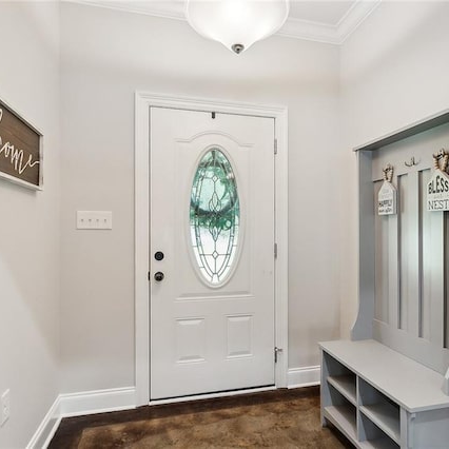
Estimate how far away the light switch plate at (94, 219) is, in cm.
244.7
